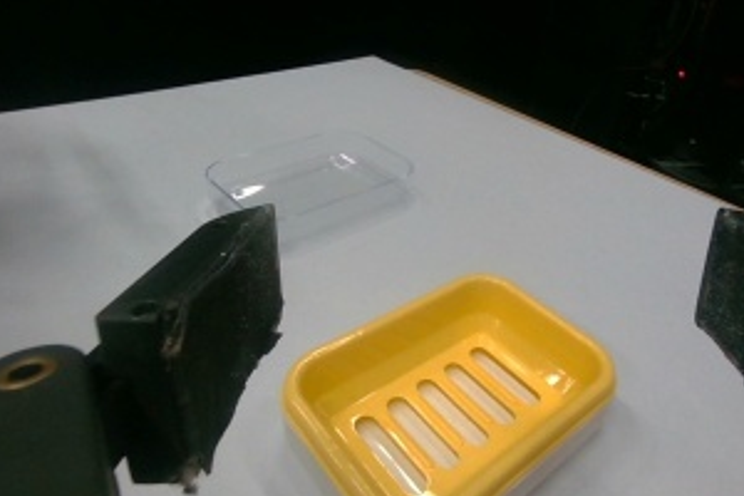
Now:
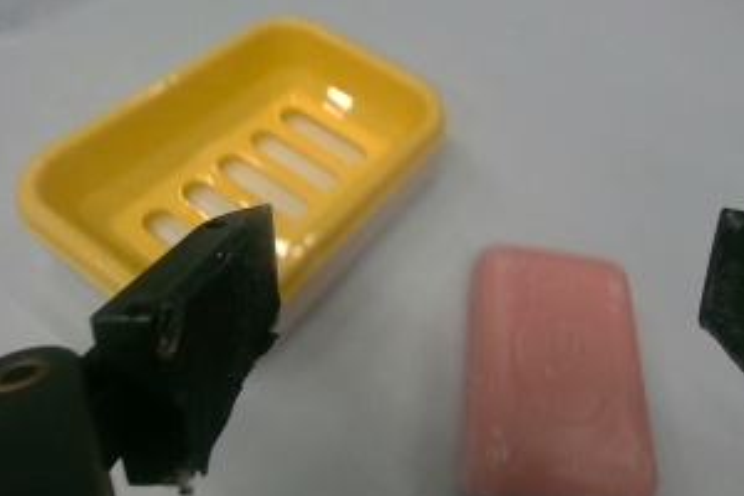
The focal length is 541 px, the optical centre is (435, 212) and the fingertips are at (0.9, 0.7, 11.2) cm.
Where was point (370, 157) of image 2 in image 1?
[544, 402]
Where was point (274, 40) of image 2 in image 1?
[474, 290]
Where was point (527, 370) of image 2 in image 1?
out of view
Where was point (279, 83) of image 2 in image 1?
[471, 325]
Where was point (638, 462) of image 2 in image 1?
out of view
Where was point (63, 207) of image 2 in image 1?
[308, 399]
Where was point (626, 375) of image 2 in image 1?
out of view
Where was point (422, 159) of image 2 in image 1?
[592, 413]
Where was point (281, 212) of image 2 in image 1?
[464, 438]
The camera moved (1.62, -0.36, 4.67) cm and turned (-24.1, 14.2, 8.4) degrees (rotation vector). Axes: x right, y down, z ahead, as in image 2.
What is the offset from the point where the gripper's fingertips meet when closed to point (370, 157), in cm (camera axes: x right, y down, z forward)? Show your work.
Match in image 1: (544, 402)
Lens distortion: small
Corrected for the turn = (544, 402) rotated by (24.1, -14.2, -8.4) degrees = (413, 158)
Parallax in x = 413 - 370 = 43 px
Pixels from centre = 413 - 435 = -22 px
Depth = (focal length * move right - pixels from centre * move ahead) / parallax = (541 * 1.62 - (-22) * 4.67) / 43 = (876.42 - (-102.74)) / 43 = 979.16 / 43 = 22.8 cm
Right of the camera = (x - centre x) * depth / focal length = (370 - 435) * 22.8 / 541 = -2.7 cm
Down from the camera = (y - centre y) * depth / focal length = (157 - 212) * 22.8 / 541 = -2.3 cm
From the fingertips = (right, down, depth) - fingertips = (-2.7, -2.3, 22.8) - (0.9, 0.7, 11.2) = (-3.6, -3.0, 11.6) cm
Between the fingers? no
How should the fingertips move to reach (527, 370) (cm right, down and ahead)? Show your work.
Match in image 1: out of view, so can't triangulate
Depth: about 16.0 cm
Right of the camera = (x - centre x) * depth / focal length = (527 - 435) * 16.0 / 541 = 2.7 cm
Down from the camera = (y - centre y) * depth / focal length = (370 - 212) * 16.0 / 541 = 4.7 cm
From the fingertips = (right, down, depth) - fingertips = (2.7, 4.7, 16.0) - (0.9, 0.7, 11.2) = (1.8, 4.0, 4.8) cm
Between the fingers? no
